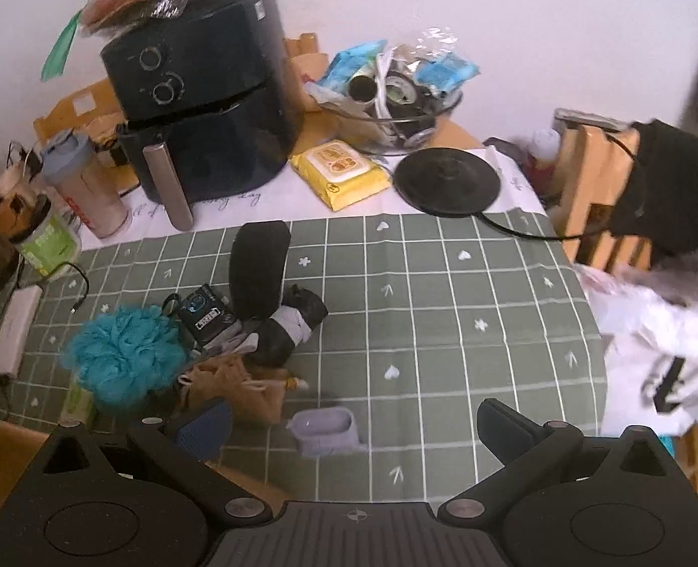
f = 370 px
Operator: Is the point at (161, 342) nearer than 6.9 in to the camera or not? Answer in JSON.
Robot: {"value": false}
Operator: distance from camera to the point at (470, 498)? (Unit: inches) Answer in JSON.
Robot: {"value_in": 2.3}
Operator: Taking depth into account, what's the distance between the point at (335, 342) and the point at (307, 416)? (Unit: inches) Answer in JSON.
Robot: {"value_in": 3.3}
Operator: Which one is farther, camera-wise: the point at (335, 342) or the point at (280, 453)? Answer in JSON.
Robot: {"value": "point at (335, 342)"}
